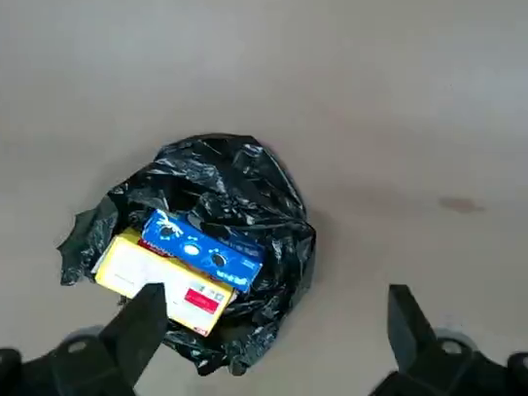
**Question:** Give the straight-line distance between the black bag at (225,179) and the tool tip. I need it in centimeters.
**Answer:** 35.0

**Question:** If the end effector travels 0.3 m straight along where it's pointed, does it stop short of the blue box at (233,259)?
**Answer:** yep

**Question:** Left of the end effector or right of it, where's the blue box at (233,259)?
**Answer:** left

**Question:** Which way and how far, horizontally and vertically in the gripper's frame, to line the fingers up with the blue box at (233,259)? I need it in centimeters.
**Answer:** 9.5 left / 13.5 down

